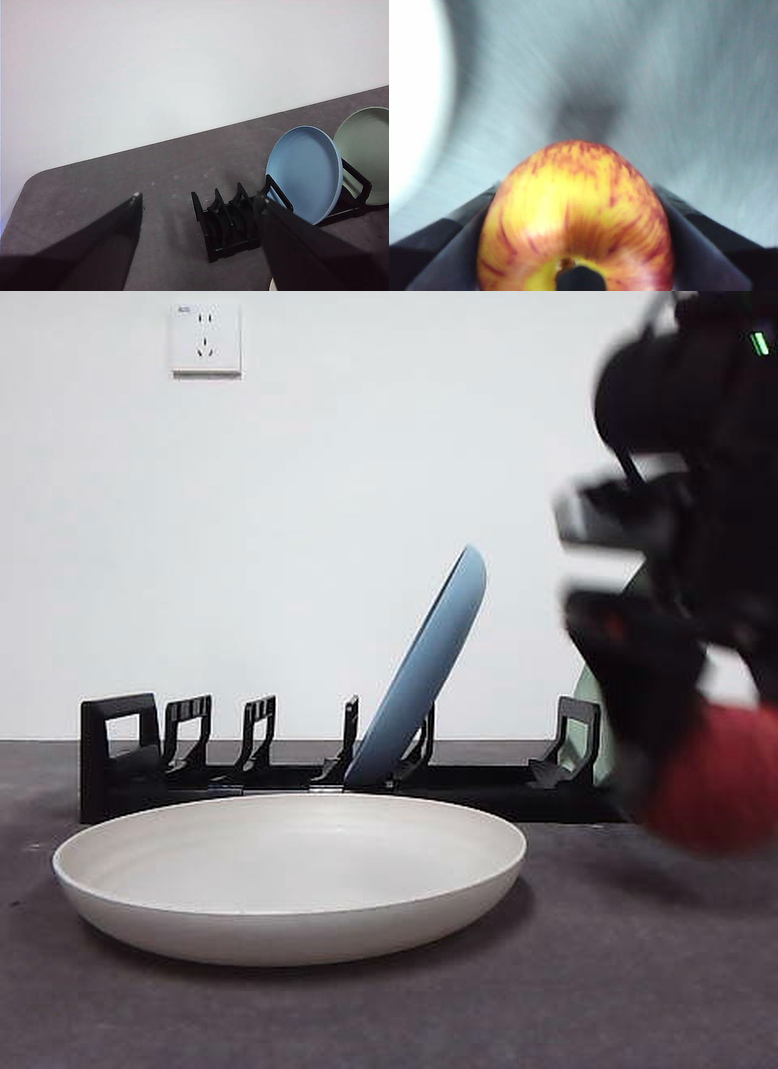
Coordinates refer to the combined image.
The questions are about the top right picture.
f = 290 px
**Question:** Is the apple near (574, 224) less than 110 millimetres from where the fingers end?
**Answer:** Yes

